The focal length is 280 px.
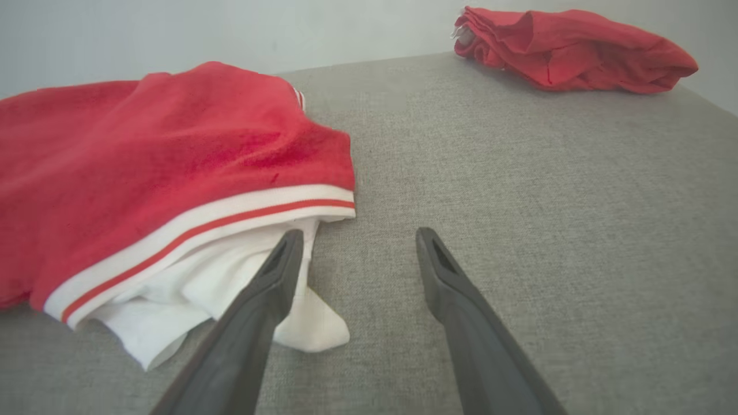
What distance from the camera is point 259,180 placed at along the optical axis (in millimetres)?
125

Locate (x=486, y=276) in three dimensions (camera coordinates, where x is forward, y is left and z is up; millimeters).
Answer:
(128, -52, -22)

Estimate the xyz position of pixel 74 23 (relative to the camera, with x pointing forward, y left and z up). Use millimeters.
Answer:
(429, 506, 348)

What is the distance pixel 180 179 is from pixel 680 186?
0.869ft

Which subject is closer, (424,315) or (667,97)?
(424,315)

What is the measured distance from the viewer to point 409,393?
0.338ft

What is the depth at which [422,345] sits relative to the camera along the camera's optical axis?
0.370 ft

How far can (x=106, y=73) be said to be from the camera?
48.7 centimetres

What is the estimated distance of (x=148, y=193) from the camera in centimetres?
12.0

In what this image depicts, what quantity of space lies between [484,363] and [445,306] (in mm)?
21

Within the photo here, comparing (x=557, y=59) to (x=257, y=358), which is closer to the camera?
(x=257, y=358)

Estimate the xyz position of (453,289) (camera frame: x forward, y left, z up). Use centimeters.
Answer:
(8.3, -2.4, -1.8)

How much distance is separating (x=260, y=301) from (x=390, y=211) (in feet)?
0.311

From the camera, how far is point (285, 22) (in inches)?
17.79

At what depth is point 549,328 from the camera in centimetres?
11.2

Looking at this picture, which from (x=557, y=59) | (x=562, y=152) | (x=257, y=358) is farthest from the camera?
(x=557, y=59)

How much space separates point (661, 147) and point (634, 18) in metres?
0.488

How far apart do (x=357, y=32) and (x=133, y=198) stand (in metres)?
0.478

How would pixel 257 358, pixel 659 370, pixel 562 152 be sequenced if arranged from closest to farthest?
pixel 257 358 < pixel 659 370 < pixel 562 152

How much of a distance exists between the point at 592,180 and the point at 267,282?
18.2 centimetres

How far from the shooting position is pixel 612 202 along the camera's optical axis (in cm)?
14.9

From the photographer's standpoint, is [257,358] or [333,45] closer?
[257,358]

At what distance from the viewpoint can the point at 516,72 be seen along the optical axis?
9.41 inches
